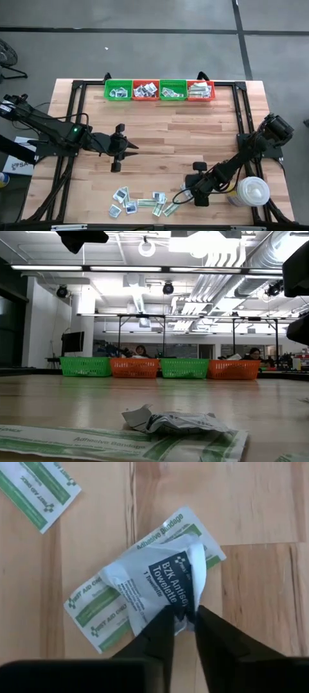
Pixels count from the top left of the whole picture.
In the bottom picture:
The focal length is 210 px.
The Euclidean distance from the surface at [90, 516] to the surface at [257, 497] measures 7.3 centimetres.
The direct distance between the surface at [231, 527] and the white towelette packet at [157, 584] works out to 3.9 centimetres.
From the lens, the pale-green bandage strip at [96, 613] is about 9.0 centimetres away.
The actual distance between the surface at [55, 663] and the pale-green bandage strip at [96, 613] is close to 5.5 centimetres.
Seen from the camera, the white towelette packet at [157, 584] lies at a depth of 8.4 centimetres.
